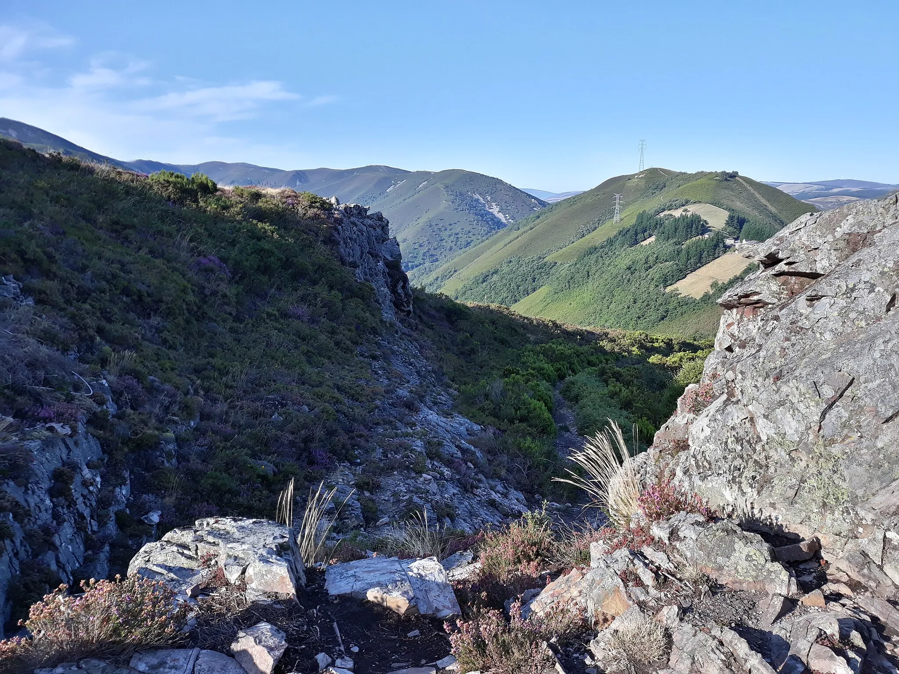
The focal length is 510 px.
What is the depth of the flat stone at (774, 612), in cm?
362.1
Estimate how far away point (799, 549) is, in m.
4.098
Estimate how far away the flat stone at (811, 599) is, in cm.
364.3
